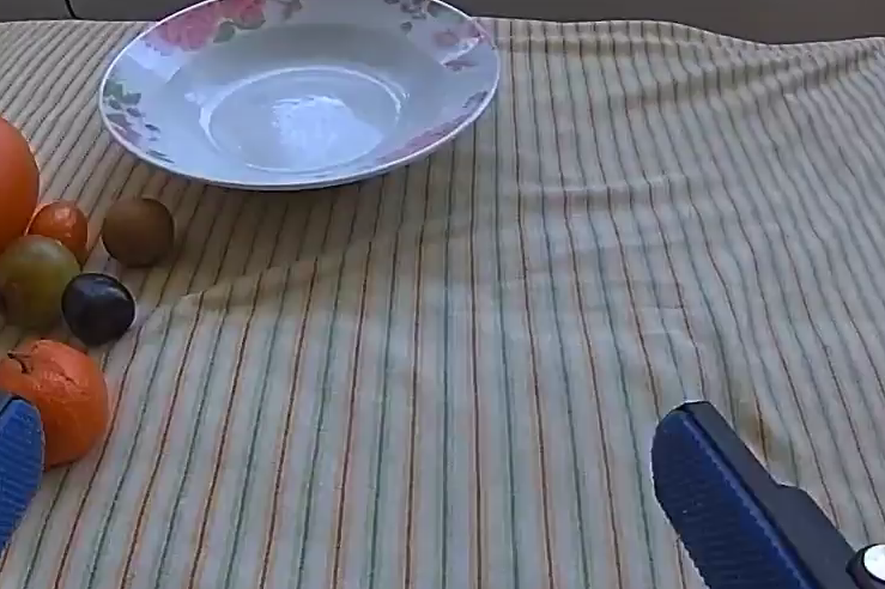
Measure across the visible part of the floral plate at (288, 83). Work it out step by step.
True size ≈ 17.3 cm
Opposite edges: (101, 102), (499, 68)
Size in the image = √((499 − 101)² + (102 − 68)²) = 399 px
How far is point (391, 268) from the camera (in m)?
0.26
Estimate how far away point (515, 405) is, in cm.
21.0
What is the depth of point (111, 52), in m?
0.41
